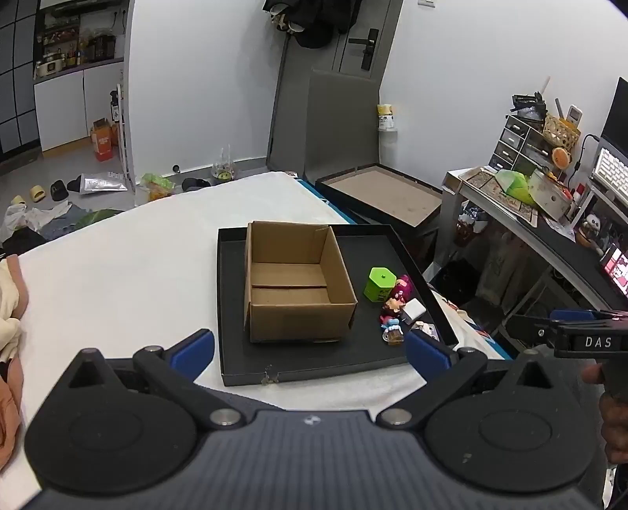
### Figure out the depth difference between the point at (224, 69) and the closer point at (197, 364)
47.6 inches

### Depth reading at the point at (492, 75)?
27.3 inches

### Distance of the point at (294, 389) from the lens?
15.7 inches

